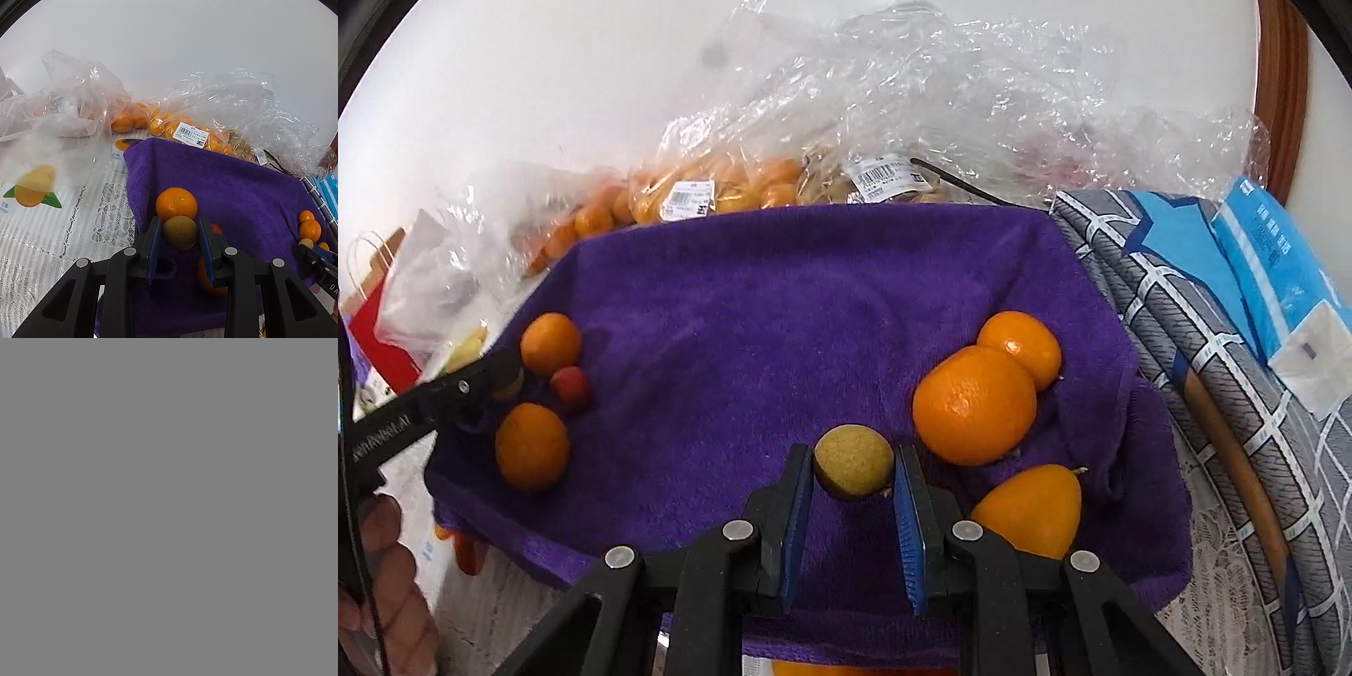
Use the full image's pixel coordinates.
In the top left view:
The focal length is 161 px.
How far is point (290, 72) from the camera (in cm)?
27.9
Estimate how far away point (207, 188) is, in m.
0.216
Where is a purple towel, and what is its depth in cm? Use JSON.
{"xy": [234, 187], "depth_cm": 23.9}
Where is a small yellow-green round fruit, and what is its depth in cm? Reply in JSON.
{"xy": [180, 232], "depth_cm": 11.5}
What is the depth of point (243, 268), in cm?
6.3
